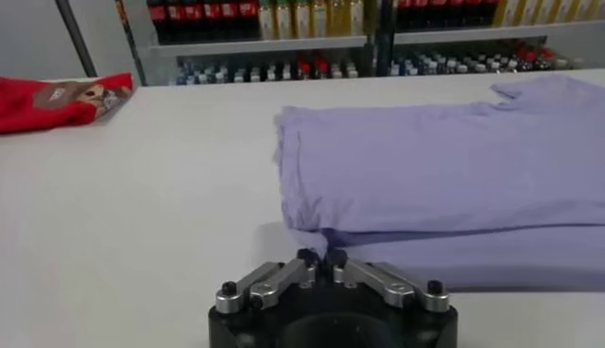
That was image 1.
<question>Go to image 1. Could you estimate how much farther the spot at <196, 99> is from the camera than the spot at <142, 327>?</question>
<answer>roughly 13.0 inches</answer>
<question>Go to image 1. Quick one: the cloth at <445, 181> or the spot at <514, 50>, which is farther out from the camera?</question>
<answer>the spot at <514, 50></answer>
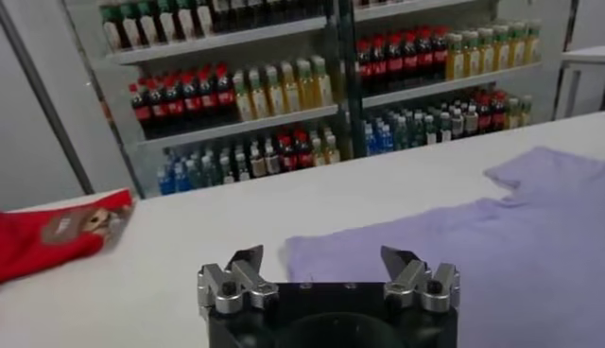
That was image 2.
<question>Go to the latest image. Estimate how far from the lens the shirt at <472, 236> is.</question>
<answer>roughly 15.0 inches</answer>
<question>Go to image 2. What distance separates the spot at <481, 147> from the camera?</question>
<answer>roughly 23.4 inches</answer>
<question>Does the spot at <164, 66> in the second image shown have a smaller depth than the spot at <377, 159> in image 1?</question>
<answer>no</answer>
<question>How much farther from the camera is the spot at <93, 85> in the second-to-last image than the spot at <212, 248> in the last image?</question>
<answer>3.1 inches</answer>
